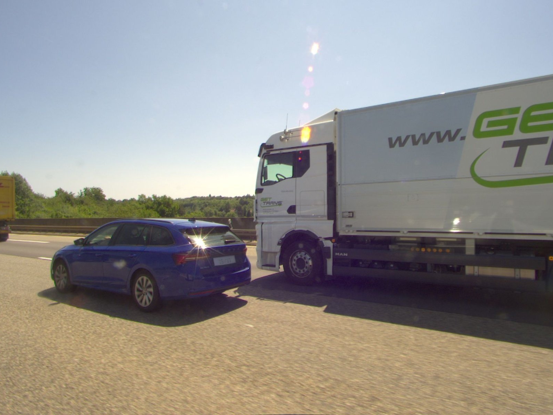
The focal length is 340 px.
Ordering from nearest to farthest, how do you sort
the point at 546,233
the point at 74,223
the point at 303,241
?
the point at 546,233
the point at 303,241
the point at 74,223

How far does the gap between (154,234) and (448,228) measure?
5219mm

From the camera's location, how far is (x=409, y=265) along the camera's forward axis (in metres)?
6.54

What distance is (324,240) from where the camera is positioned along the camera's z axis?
25.6 feet

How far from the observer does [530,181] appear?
5.22 metres

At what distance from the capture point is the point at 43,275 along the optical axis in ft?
29.7

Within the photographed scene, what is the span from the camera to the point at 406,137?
634 cm

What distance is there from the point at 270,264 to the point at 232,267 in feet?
9.64

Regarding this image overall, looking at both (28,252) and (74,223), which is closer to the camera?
(28,252)

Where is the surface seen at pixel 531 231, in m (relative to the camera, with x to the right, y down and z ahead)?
(4.02, 0.37, 5.20)

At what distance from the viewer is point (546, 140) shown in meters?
5.14

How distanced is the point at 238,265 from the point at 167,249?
113 centimetres

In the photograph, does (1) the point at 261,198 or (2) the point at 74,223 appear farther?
(2) the point at 74,223

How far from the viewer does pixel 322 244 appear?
25.9 feet

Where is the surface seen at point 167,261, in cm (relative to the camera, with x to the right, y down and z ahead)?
(-165, 80, 522)

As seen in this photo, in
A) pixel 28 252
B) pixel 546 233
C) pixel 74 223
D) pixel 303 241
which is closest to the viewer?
pixel 546 233

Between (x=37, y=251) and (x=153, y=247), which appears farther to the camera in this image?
(x=37, y=251)

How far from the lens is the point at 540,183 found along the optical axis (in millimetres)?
5160

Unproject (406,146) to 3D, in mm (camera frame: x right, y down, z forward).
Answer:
(2454, -1097, 6327)

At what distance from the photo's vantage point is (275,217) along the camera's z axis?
7948mm

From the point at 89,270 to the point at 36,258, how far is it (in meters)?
8.36

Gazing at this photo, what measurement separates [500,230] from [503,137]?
1523 millimetres

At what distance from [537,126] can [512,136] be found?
370 millimetres
